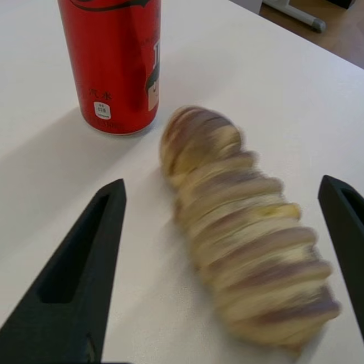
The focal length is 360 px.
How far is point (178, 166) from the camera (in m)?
0.21
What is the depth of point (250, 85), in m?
0.31
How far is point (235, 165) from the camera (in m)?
0.19
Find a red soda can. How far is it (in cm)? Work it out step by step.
Pixel: (113, 64)
Opposite edges: (72, 67), (159, 67)
Span in the image = 159 - 72 = 87 px
Actual span ≈ 5.3 cm
Depth = focal length · actual span / span in the image = 360 · 5.3 / 87 = 21.9 cm
